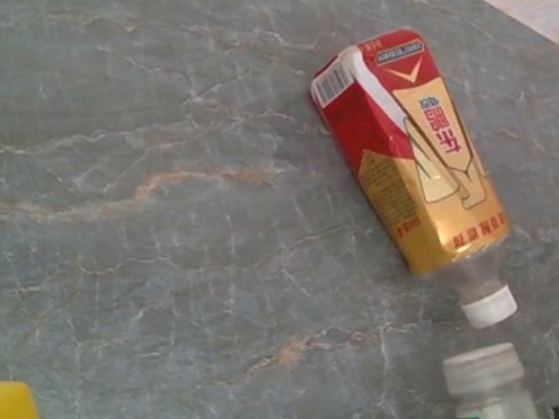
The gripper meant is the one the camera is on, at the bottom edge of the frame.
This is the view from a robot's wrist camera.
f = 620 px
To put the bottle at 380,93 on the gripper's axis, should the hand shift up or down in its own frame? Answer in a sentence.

For pointing at the bottle at 380,93, the required vertical shift in the end effector's frame is down.

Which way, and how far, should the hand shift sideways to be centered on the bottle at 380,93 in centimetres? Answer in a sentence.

The lateral shift required before the jaws line up with the bottle at 380,93 is 2.0 cm to the right.

